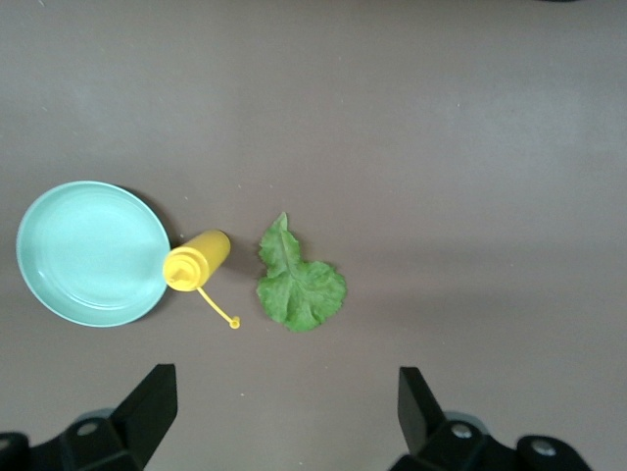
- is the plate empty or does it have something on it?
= Empty
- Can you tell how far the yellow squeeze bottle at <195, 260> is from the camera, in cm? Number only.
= 38.7
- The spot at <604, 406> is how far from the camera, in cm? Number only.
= 60.2
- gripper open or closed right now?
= The gripper is open, with a wide gap between its fingers.
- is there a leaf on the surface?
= Yes, there's a green leaf lying on the surface.
